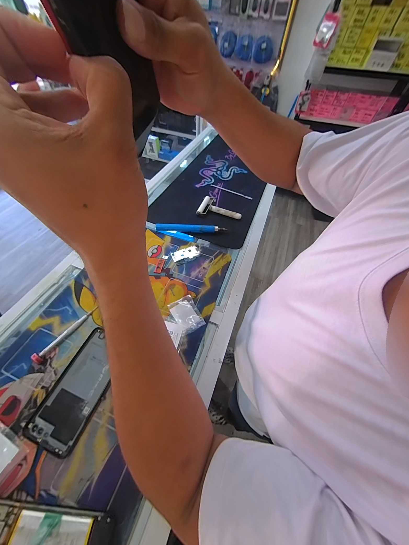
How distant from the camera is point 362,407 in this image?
141 millimetres

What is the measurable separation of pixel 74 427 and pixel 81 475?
5.3cm

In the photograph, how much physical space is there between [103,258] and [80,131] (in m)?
0.072

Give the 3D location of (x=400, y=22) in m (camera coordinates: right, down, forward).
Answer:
(1.299, -1.670, 1.197)

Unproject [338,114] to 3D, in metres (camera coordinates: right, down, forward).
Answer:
(1.228, -1.468, 1.687)

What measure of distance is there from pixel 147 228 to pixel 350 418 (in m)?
0.487

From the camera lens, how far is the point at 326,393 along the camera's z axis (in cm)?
16.4

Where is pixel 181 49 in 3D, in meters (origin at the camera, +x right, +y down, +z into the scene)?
(-0.018, -0.177, 0.142)

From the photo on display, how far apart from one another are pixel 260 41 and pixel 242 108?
2.407 m

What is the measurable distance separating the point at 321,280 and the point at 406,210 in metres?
0.093

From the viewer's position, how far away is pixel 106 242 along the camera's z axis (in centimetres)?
12.2

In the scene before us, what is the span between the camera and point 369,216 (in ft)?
0.646

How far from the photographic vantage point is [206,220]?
520mm

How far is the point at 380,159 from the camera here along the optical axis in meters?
0.199

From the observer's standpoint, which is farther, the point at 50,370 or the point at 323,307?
the point at 50,370

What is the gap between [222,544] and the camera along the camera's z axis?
147mm

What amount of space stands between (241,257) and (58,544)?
0.475m

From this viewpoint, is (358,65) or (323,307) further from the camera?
(358,65)

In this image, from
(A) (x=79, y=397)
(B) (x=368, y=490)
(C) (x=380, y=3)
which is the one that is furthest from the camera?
(C) (x=380, y=3)

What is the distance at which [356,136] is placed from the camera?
24.0 centimetres

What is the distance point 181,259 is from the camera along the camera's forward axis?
1.447ft

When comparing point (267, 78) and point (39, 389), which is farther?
point (267, 78)

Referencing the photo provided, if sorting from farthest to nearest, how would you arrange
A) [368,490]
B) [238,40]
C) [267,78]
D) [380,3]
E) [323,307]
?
[267,78] > [238,40] > [380,3] > [323,307] > [368,490]
